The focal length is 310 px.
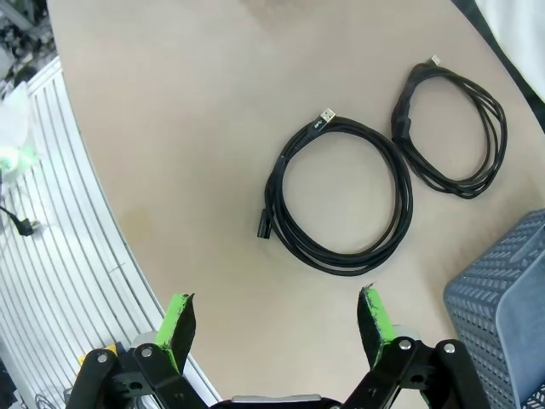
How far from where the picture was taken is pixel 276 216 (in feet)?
1.097

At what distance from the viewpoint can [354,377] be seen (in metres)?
0.323

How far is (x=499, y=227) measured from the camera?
0.328 metres

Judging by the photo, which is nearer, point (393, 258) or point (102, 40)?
point (393, 258)

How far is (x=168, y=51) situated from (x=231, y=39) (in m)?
0.089

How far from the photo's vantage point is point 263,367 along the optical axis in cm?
32.9

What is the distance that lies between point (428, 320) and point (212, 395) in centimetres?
36.9

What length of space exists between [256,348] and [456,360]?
28.6 centimetres

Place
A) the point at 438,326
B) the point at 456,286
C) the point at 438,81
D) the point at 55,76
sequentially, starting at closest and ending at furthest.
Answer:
the point at 456,286 → the point at 438,326 → the point at 438,81 → the point at 55,76

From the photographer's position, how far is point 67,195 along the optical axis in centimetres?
51.0

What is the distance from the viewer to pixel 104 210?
501 millimetres

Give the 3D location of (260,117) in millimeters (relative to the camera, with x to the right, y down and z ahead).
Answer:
(-15, -112, 353)

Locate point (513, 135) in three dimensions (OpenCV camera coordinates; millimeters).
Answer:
(343, -109, 336)

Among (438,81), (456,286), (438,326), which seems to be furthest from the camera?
(438,81)

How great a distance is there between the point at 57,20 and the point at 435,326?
78.1 centimetres

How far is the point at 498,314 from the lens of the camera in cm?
20.2

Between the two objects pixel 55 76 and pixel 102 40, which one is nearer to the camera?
pixel 102 40

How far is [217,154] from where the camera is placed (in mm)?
352

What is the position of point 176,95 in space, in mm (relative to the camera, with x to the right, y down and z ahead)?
(-122, -149, 361)

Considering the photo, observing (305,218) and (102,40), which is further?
(102,40)

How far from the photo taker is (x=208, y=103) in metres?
0.357

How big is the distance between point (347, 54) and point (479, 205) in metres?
0.257

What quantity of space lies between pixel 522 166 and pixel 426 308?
24.8 cm
